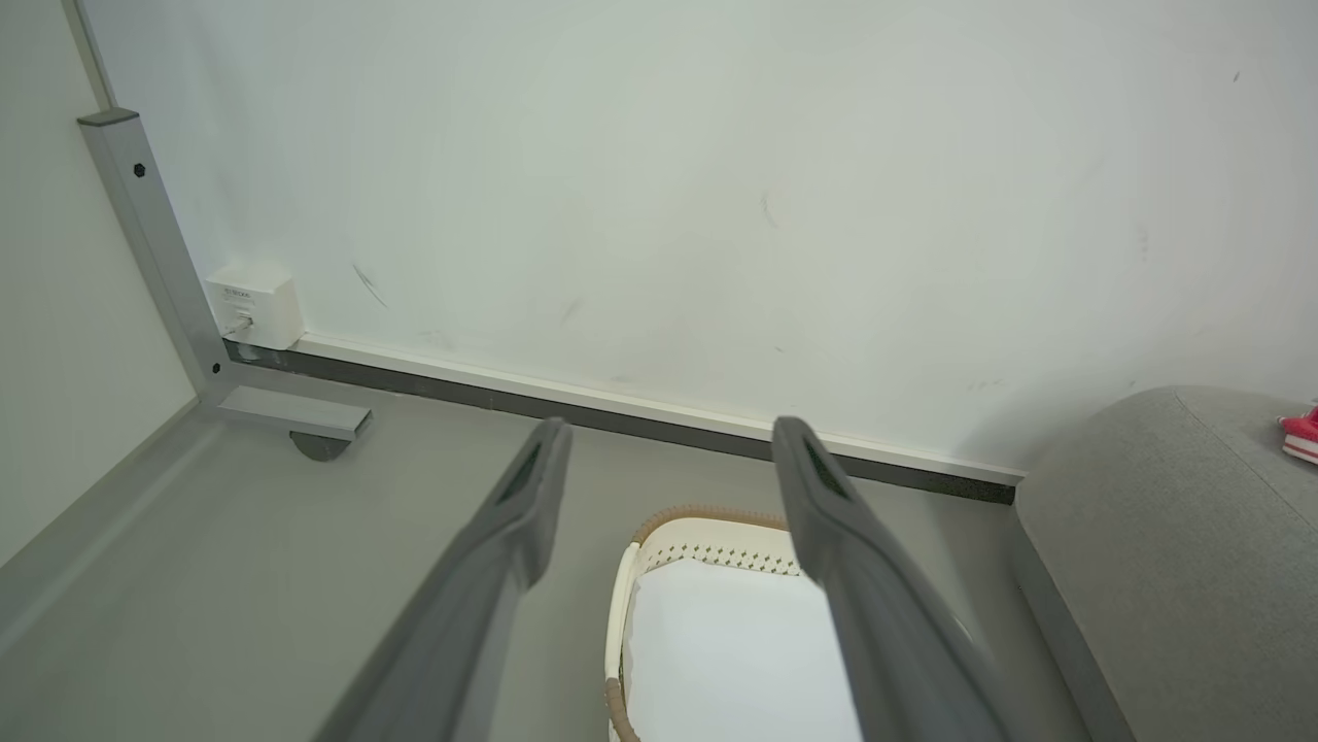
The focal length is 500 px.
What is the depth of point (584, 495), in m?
0.672
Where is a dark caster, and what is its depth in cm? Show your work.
Location: (319, 446)
Opposite edges: (295, 444), (343, 453)
Apparent size = √((343 - 295)² + (453 - 444)²) = 49 px
Physical size ≈ 6.0 cm
Depth = focal length · physical size / apparent size = 500 · 6.0 / 49 = 61.2 cm
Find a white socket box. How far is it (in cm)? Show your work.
Location: (255, 304)
Opposite edges: (252, 263), (256, 345)
Apparent size = √((256 - 252)² + (345 - 263)²) = 82 px
Physical size ≈ 10.8 cm
Depth = focal length · physical size / apparent size = 500 · 10.8 / 82 = 65.9 cm
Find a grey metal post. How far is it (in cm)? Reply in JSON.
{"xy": [144, 227], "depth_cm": 44.6}
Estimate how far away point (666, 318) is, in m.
0.655
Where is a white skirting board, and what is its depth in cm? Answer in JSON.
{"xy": [618, 402], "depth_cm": 73.1}
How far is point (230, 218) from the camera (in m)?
0.607
